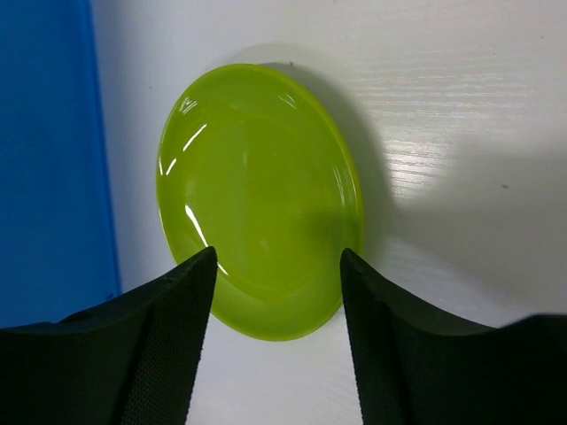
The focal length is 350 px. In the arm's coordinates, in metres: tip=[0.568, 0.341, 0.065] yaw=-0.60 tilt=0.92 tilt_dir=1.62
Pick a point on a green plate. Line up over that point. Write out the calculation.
Green plate: pixel (259, 185)
Spot straight below the gripper: (319, 239)
Error right in the picture: about -0.039 m
Error up in the picture: about 0.024 m
Picture right, in the arm's axes = (cos(yaw), sin(yaw)) = (cos(-0.60), sin(-0.60)) = (0.825, -0.565)
Picture up, in the arm's axes = (-sin(yaw), cos(yaw)) = (0.565, 0.825)
Move = error right * picture right + error up * picture up = -0.039 * (0.825, -0.565) + 0.024 * (0.565, 0.825) = (-0.019, 0.042) m
New position = tip + move = (0.568, 0.341) + (-0.019, 0.042) = (0.549, 0.383) m
Length of the move = sqrt((-0.019)^2 + 0.042^2) = 0.046 m
Lined up already (within 0.02 m)? 0.046 >= 0.02, so no
